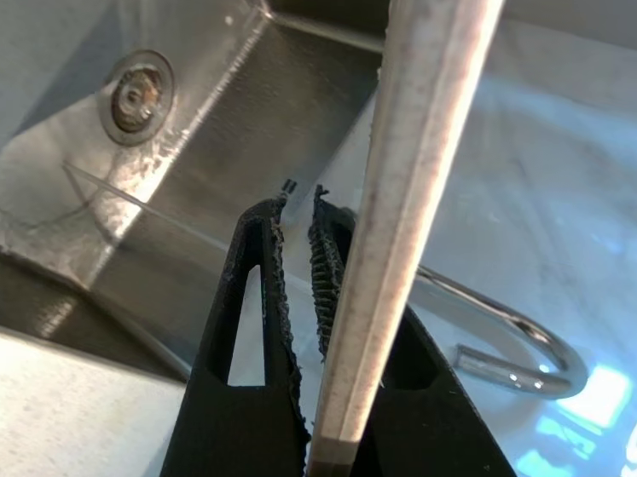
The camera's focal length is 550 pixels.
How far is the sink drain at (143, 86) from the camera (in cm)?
67.0
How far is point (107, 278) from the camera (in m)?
0.721
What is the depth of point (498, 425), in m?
0.610
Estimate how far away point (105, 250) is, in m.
0.719
